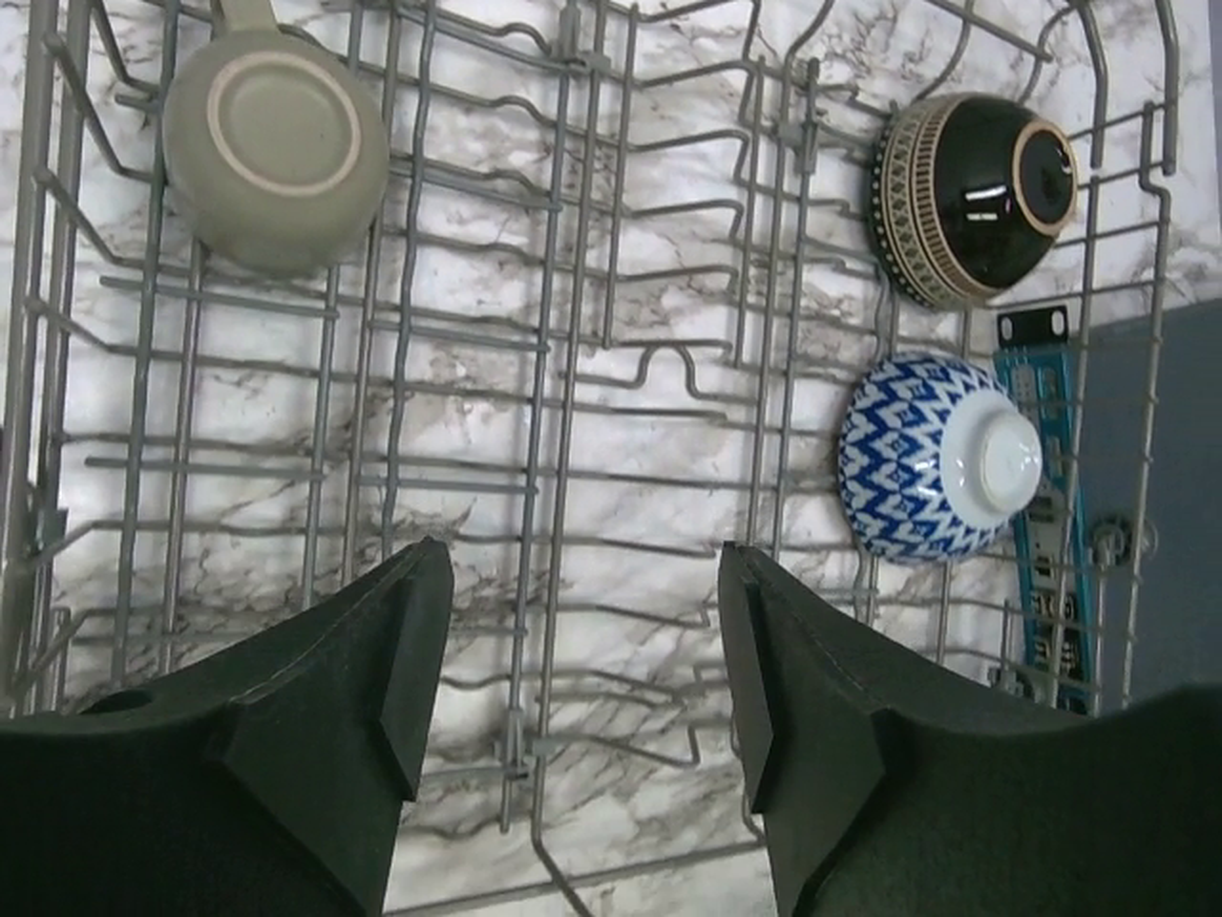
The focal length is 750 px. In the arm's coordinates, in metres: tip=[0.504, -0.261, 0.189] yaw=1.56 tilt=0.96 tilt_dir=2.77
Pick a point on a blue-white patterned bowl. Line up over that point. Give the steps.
Blue-white patterned bowl: at (940, 453)
Spot straight below the gripper: (409, 515)
Error right in the image ≈ 0.235 m
Error up in the image ≈ 0.026 m
Image right, in the arm's axes = (cos(yaw), sin(yaw)) = (cos(1.56), sin(1.56)) = (0.011, 1.000)
Image up, in the arm's axes = (-sin(yaw), cos(yaw)) = (-1.000, 0.011)
Move = error right × image right + error up × image up = 0.235 × (0.011, 1.000) + 0.026 × (-1.000, 0.011) = (-0.023, 0.235) m
New position = tip + move = (0.504, -0.261) + (-0.023, 0.235) = (0.481, -0.026) m
Distance to move = √((-0.023)² + 0.235²) = 0.236 m
Lined up before the move (within 0.02 m)? 0.236 ≥ 0.02, so no
